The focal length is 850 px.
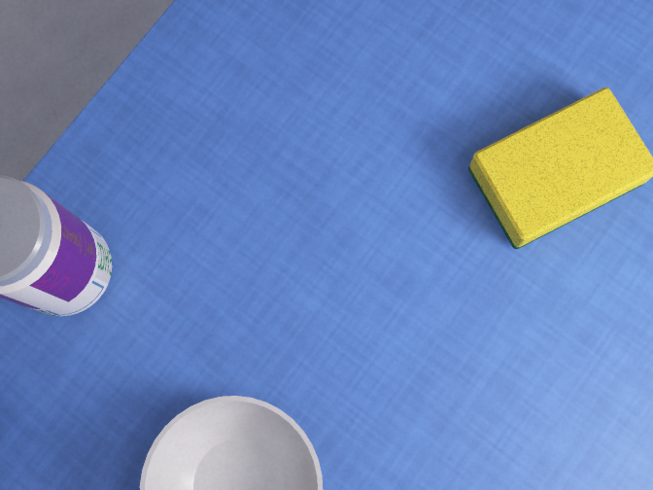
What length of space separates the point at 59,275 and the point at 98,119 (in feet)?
0.50

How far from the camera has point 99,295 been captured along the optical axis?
0.56 metres

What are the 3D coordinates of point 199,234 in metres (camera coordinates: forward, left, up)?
(0.576, 0.086, 0.007)

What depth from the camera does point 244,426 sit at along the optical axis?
1.765 ft

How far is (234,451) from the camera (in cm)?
54.1

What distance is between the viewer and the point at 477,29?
59.9cm

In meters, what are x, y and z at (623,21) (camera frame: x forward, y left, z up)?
(0.596, -0.208, 0.156)

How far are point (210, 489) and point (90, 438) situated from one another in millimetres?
85

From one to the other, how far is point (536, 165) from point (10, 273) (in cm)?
32.3

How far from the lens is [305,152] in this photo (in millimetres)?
585

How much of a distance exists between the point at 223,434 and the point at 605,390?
24.5 centimetres

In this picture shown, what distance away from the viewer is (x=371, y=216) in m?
0.57

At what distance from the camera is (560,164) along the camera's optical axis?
1.784 ft

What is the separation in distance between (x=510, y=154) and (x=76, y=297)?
29.0 centimetres

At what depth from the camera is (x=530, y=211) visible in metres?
0.54

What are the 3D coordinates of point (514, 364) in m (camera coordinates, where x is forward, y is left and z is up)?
(0.550, -0.122, -0.077)

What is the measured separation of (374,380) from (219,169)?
7.01 inches

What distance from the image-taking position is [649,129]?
57.9 centimetres
